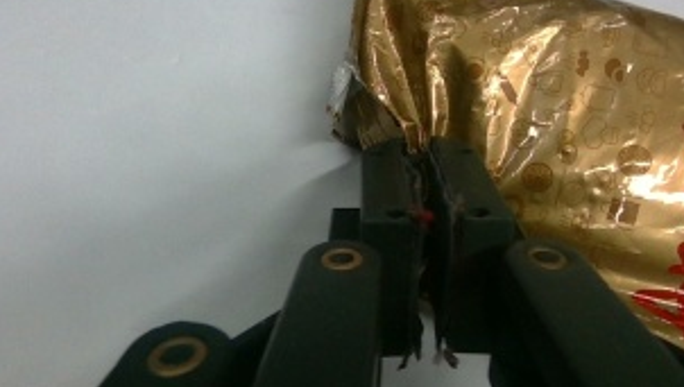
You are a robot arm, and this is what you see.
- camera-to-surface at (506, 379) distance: 2.8 inches.
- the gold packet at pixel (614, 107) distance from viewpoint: 3.2 inches.
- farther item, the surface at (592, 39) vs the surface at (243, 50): The surface at (243, 50).
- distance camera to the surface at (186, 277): 4.0 inches.
